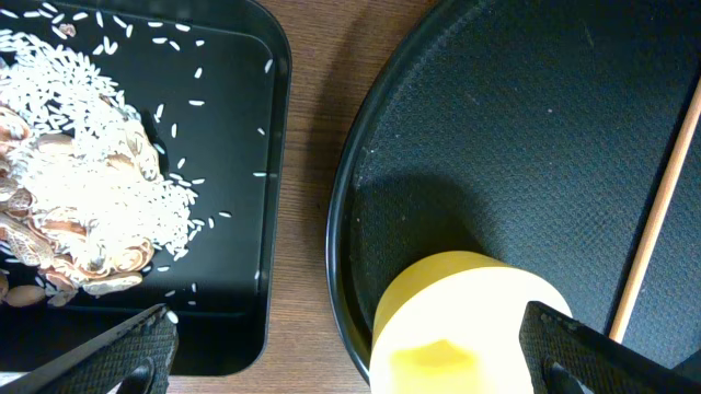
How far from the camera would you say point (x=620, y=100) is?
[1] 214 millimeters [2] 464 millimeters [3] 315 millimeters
1
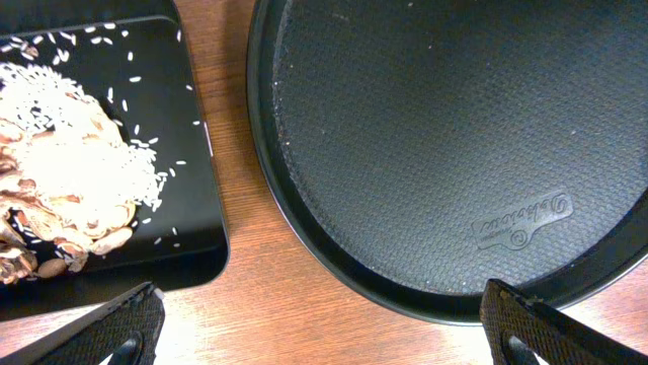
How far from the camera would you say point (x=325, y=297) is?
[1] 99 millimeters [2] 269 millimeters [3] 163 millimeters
2
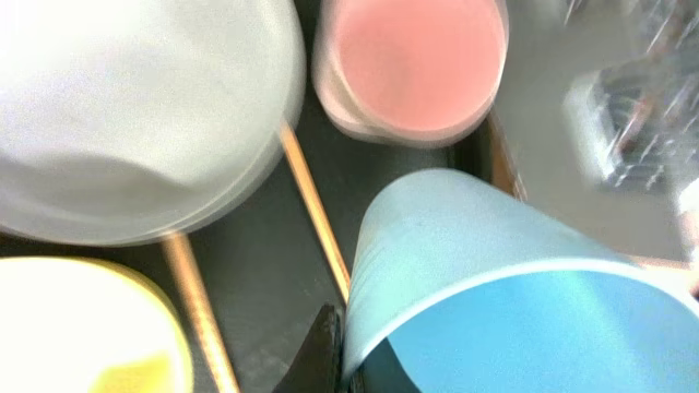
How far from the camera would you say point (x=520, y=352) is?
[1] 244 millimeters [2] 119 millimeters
2
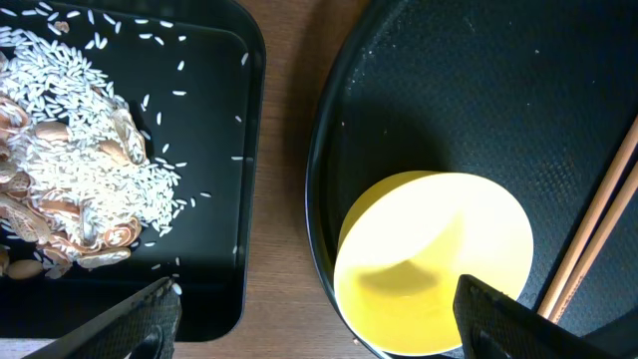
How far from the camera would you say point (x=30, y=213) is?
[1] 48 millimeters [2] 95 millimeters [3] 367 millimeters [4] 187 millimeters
4
